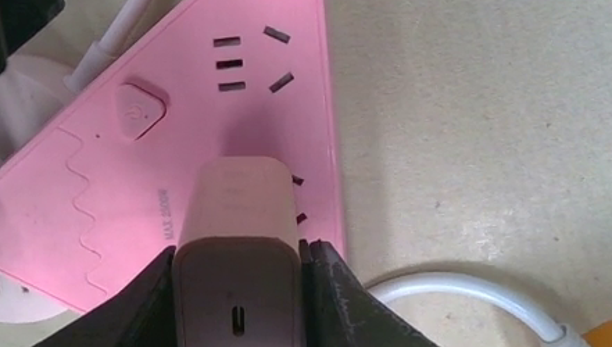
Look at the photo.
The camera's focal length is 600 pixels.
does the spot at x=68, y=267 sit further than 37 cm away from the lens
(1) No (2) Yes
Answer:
1
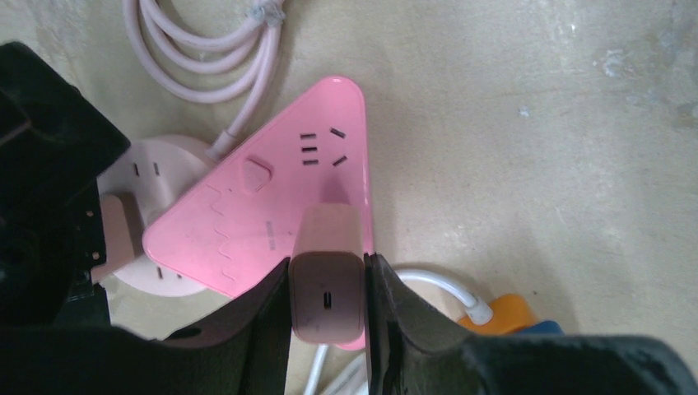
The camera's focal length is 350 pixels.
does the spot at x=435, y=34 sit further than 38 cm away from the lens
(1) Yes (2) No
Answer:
2
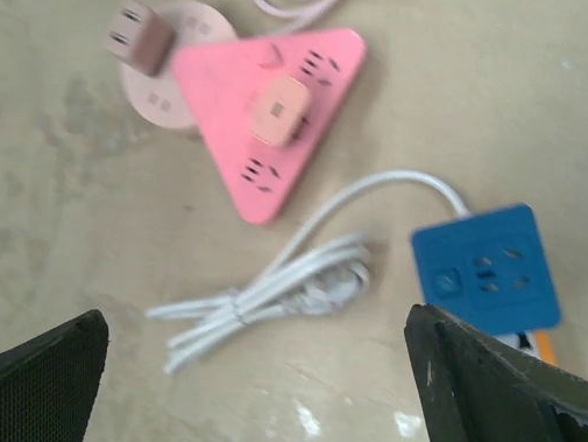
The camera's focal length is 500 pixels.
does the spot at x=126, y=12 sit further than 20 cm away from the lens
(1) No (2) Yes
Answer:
2
